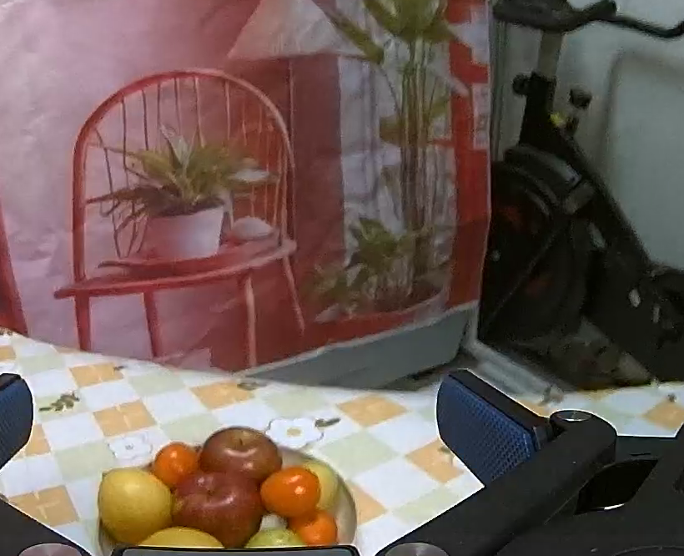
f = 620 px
please estimate depth for the surface at (237, 79)
(Unit: centimetres) 103.4cm
What is the direct line distance between the surface at (364, 121) and the surface at (177, 393), in centimetres? 73.5cm
Along the viewing direction, how far away is the surface at (468, 114), in centimetres? 132.4cm
If I'm looking through this camera, how far away is the surface at (364, 121), in centimetres? 119.9cm
How much distance separates the camera from the surface at (177, 393), in centimetres? 64.6cm
